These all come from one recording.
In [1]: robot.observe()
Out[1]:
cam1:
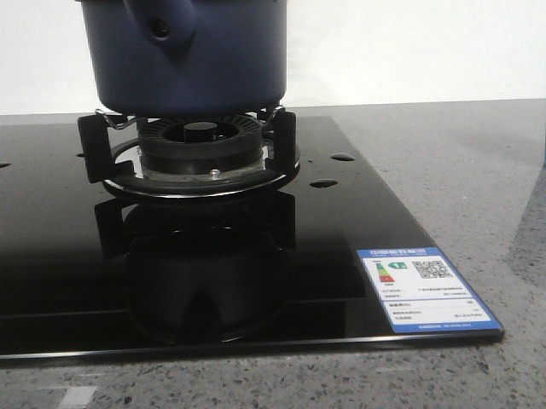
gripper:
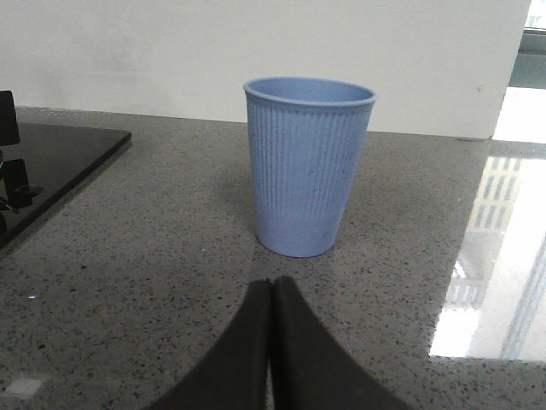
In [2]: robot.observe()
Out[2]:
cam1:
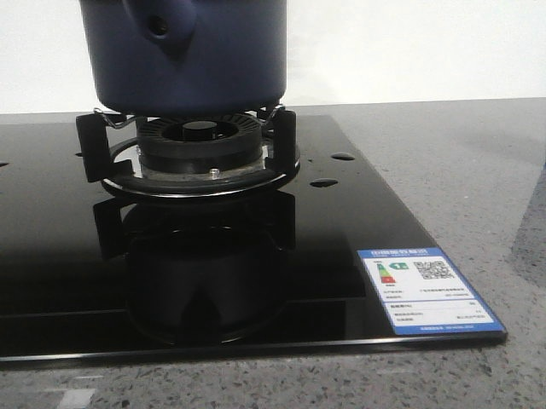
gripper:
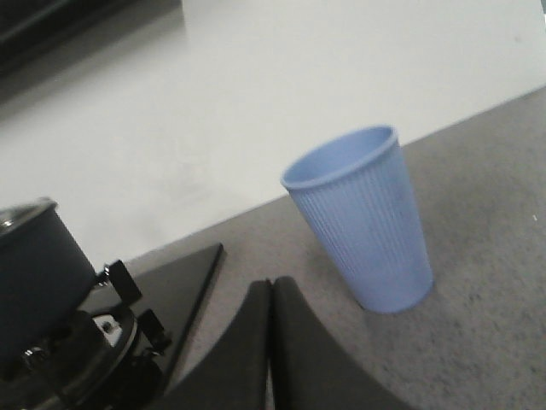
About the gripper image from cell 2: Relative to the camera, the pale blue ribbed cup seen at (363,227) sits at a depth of 25.2 centimeters.
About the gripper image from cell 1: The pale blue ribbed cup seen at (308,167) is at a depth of 24.2 centimeters.
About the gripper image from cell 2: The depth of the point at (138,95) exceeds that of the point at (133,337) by 18.2 centimeters.
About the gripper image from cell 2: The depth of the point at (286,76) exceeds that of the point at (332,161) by 25.4 centimeters.
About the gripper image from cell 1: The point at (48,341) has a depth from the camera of 20.2 centimeters.
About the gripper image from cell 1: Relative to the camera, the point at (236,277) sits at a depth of 25.6 centimeters.
